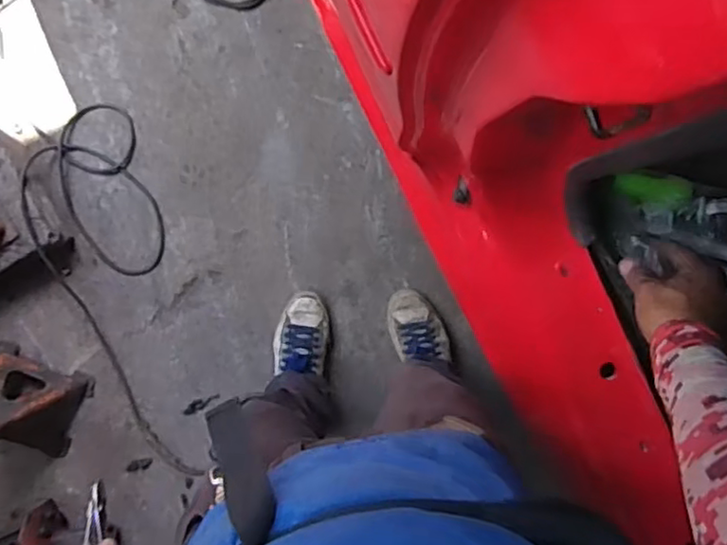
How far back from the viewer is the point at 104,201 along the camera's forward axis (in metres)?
1.34

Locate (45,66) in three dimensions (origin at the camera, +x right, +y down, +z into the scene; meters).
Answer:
(-0.654, -0.424, 1.360)

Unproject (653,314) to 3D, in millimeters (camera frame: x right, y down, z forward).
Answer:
(246, 35, 538)

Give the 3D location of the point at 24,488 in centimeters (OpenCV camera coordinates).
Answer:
(-76.3, 48.6, 148.4)

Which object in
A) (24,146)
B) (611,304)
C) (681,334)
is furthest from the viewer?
(24,146)

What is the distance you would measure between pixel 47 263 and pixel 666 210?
3.690 feet

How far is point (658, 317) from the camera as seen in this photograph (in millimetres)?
534

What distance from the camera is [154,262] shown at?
4.456ft

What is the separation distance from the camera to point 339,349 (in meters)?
1.35

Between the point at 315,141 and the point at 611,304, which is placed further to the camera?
the point at 315,141

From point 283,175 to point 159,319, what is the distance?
400 millimetres

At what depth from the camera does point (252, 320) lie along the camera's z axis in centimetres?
136.6

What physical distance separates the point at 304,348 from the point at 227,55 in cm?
61.2

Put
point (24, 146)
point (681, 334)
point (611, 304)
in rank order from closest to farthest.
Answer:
point (681, 334) < point (611, 304) < point (24, 146)

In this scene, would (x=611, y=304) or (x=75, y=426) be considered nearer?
(x=611, y=304)

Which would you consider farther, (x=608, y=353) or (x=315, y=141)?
(x=315, y=141)

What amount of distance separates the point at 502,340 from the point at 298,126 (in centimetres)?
75.5

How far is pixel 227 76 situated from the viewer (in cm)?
132.4

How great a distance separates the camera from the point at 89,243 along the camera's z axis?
1.35 m

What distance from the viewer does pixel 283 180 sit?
1.33 m

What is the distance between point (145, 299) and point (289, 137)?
451 mm

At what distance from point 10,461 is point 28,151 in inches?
27.55

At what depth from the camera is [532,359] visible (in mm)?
731
